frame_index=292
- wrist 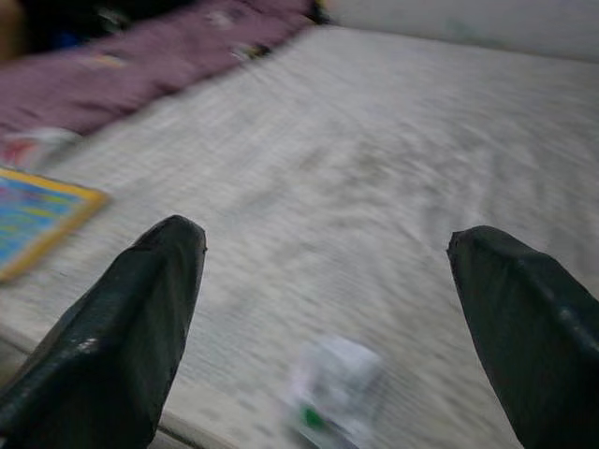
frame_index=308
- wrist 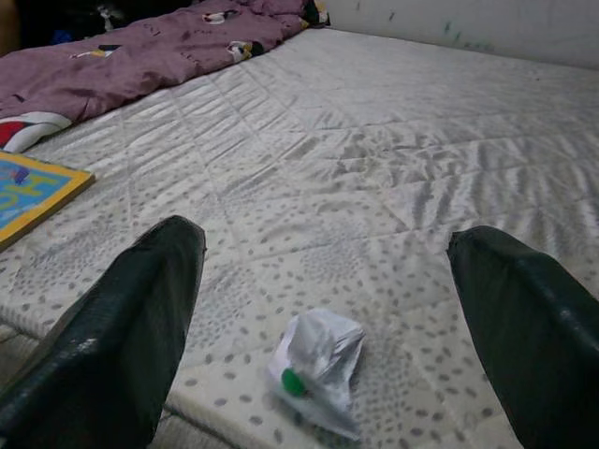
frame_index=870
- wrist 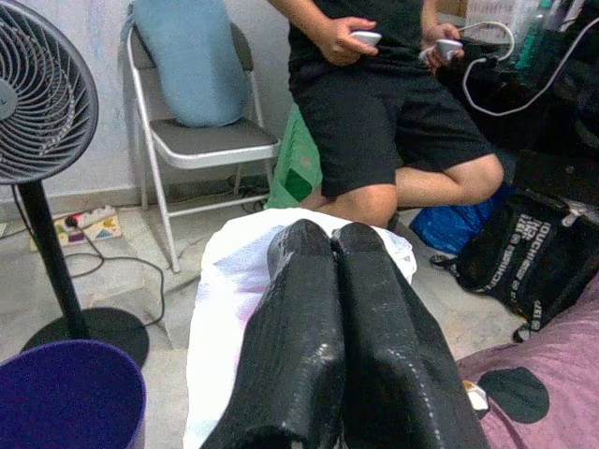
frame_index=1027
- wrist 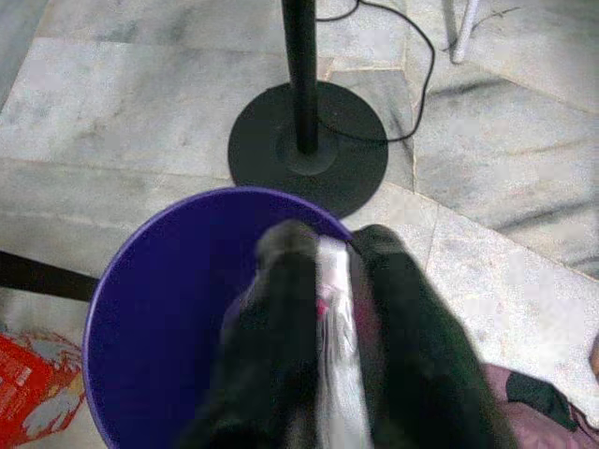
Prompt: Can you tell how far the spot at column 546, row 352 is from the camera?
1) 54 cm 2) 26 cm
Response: 1) 54 cm

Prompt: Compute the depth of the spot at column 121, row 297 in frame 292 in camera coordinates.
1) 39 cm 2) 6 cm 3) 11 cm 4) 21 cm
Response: 2) 6 cm

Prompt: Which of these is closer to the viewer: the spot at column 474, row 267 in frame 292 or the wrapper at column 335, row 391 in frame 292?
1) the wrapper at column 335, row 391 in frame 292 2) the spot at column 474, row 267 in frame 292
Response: 2) the spot at column 474, row 267 in frame 292

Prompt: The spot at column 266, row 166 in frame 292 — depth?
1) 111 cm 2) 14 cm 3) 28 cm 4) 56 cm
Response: 4) 56 cm

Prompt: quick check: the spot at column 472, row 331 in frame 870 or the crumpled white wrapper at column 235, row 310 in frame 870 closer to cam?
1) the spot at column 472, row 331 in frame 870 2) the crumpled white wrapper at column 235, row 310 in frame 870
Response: 2) the crumpled white wrapper at column 235, row 310 in frame 870

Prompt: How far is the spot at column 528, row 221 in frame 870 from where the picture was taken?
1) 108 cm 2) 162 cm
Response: 1) 108 cm

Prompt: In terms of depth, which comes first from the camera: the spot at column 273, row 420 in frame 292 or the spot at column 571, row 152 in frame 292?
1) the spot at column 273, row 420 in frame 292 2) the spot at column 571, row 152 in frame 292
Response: 1) the spot at column 273, row 420 in frame 292

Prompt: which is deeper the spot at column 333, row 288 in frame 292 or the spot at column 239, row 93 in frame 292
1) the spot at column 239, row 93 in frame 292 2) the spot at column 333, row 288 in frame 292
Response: 1) the spot at column 239, row 93 in frame 292

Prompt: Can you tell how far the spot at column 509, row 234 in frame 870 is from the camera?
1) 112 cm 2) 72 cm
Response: 1) 112 cm

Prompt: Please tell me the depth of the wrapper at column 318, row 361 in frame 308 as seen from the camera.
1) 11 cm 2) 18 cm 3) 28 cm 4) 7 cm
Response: 3) 28 cm

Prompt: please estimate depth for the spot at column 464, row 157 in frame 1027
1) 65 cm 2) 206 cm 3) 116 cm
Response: 1) 65 cm

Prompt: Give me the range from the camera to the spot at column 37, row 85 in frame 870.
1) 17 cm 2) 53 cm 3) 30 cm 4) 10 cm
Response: 2) 53 cm

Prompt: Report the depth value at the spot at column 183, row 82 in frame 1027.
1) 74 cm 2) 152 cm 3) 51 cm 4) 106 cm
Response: 1) 74 cm

